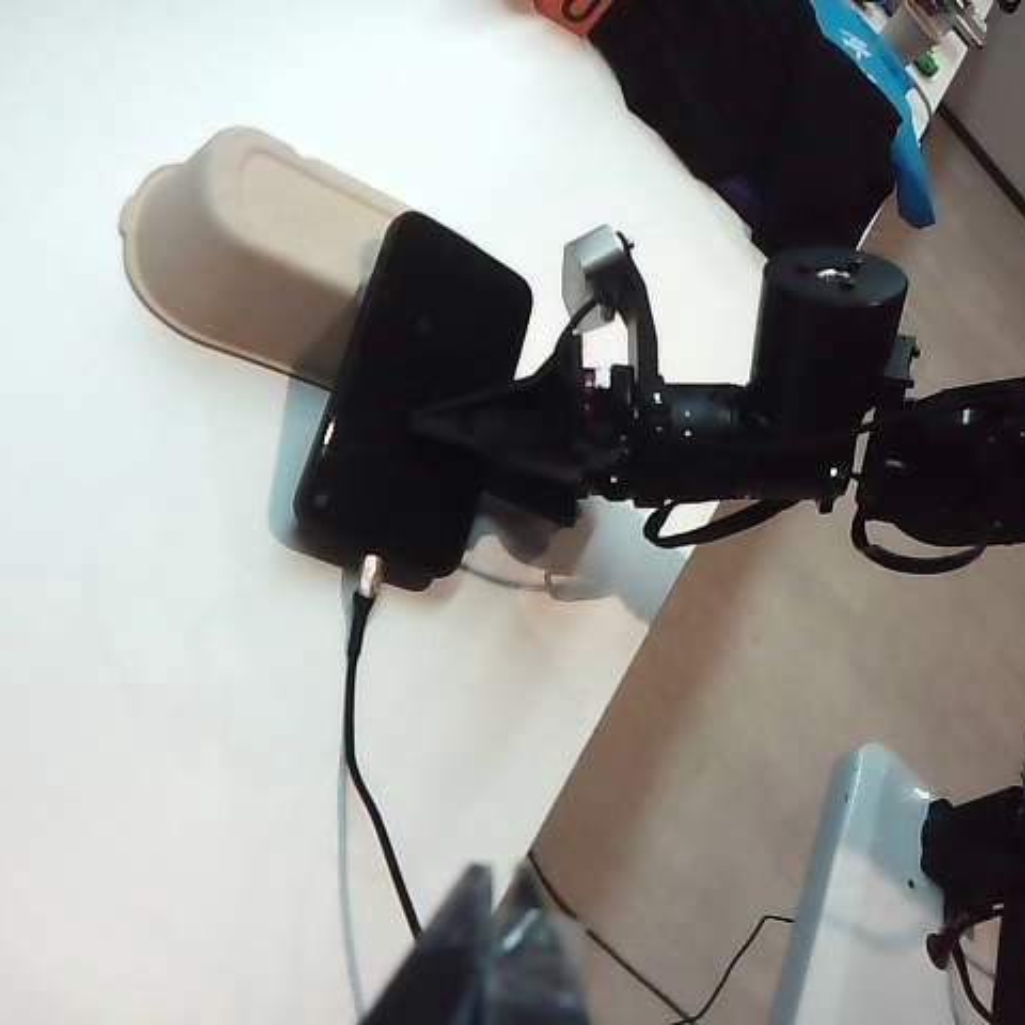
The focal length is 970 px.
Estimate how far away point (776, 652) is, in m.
1.908
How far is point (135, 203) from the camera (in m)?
0.450
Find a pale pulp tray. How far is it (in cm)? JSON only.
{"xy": [238, 244], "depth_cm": 41.9}
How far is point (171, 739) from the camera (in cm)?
35.0
